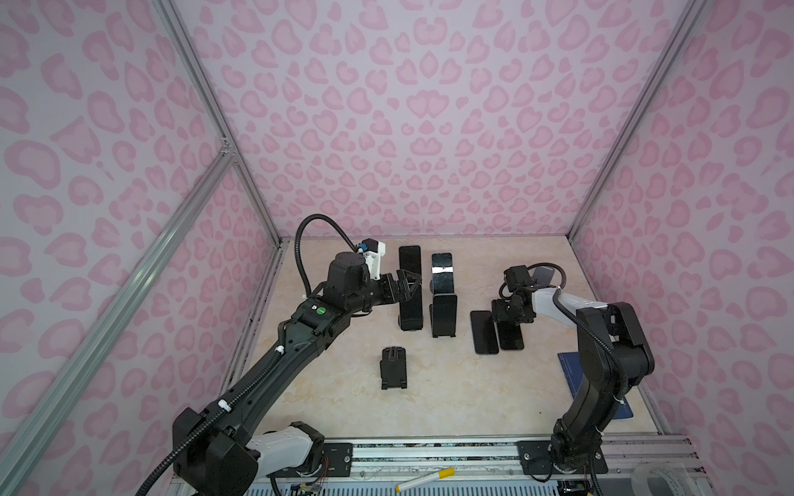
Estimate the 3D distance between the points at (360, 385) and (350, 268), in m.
0.456
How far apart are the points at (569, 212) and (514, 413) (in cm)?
77.9
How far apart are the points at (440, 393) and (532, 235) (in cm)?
74.5
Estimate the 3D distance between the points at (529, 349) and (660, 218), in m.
0.514
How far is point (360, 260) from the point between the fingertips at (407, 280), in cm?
19.3
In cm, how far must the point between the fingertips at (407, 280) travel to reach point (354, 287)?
19.4
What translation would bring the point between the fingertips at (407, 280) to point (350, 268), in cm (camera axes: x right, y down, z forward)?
-10.1, -3.1, -18.9
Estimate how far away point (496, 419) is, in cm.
81.2
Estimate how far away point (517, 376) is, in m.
0.881
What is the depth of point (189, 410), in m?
0.408
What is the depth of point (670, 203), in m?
0.819
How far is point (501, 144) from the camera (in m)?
0.978
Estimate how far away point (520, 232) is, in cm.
126.7
